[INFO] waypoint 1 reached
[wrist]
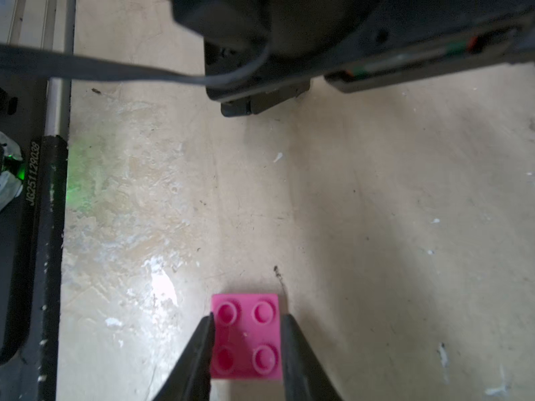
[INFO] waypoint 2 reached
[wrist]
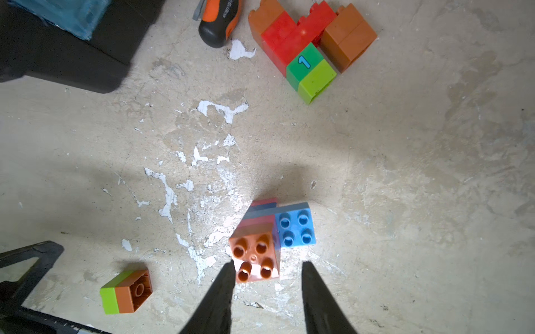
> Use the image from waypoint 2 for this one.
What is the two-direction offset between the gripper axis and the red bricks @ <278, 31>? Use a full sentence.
The end effector points straight at the red bricks @ <278, 31> after shifting 0.4 inches right and 4.6 inches up.
